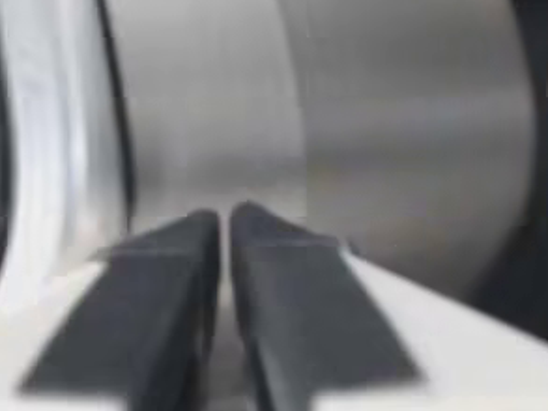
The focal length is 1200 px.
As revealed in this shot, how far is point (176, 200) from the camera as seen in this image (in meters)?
0.20

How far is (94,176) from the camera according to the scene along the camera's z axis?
7.25 inches

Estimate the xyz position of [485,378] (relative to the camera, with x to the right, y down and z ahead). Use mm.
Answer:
(13, 11, 73)

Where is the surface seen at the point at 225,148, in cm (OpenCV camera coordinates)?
(-0.8, -1.0, 19.9)

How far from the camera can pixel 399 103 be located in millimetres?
216

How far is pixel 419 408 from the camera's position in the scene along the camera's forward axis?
0.218ft

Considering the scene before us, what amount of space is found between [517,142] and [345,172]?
37mm

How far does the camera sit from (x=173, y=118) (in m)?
0.20

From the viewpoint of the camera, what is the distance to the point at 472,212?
0.23m

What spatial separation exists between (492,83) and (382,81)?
2.3 centimetres

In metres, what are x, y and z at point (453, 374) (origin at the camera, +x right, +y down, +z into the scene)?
(0.011, 0.010, 0.074)

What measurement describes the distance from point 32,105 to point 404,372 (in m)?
0.14

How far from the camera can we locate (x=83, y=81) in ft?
0.60

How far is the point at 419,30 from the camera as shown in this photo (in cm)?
21.9

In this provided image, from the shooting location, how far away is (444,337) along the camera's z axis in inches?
3.17
